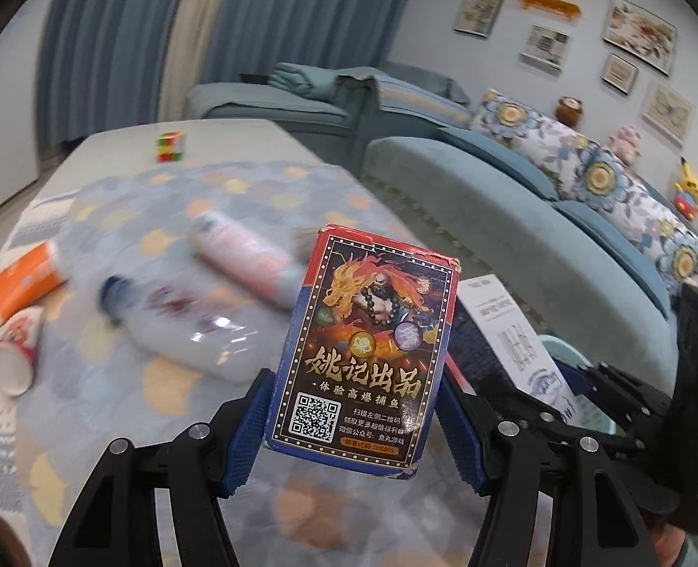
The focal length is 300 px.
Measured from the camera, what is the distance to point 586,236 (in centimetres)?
82.9

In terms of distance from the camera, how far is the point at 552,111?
1195mm

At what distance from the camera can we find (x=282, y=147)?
70.5 cm

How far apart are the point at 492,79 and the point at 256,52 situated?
1.624 metres

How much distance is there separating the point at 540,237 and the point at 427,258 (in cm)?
83.5

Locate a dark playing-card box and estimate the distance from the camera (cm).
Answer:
[375, 345], 10.1 cm

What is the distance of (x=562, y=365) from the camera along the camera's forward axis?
16.1 cm

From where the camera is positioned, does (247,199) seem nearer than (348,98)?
Yes

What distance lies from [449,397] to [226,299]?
239 mm

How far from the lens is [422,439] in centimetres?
9.1

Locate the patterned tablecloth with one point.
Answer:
[92,436]

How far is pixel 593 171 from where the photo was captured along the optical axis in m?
0.934

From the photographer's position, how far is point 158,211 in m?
0.351

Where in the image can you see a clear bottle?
(183,325)

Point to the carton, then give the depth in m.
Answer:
(514, 336), 0.167 m

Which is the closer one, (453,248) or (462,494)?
(462,494)

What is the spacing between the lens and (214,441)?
0.224 feet

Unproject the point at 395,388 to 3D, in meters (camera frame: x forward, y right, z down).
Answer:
(0.096, 0.016, 0.036)

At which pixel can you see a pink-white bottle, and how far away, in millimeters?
[245, 259], 270 millimeters

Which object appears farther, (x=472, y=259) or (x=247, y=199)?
(x=472, y=259)

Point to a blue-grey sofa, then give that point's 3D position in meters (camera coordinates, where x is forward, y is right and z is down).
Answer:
[499, 211], at (0.825, 0.470, -0.233)

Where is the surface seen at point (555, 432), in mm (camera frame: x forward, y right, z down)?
(100, 97, 69)

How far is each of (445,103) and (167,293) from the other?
158.1 centimetres
